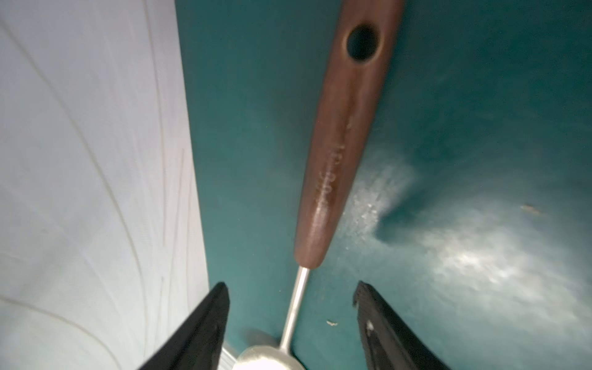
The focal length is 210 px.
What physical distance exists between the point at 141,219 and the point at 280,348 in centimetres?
17.5

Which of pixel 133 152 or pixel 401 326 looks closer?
pixel 401 326

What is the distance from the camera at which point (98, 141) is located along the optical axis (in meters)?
0.135

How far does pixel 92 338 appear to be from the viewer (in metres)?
0.185

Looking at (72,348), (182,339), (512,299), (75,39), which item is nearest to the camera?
(182,339)

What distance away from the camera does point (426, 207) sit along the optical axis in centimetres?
8.7

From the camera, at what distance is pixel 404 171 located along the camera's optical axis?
86 mm

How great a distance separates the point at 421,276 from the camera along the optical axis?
3.99 inches

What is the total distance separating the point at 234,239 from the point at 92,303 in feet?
0.422

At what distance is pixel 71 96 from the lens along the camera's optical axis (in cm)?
11.7

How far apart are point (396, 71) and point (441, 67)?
0.013 meters

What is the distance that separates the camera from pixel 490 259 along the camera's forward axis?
8.3cm

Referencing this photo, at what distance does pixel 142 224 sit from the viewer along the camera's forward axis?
184mm

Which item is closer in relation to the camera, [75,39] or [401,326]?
[401,326]

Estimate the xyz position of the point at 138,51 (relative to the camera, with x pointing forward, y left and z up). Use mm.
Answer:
(135, 100, 77)

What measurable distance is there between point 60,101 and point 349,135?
156 millimetres

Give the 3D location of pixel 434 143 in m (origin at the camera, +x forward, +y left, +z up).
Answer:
(0.076, -0.052, 0.012)
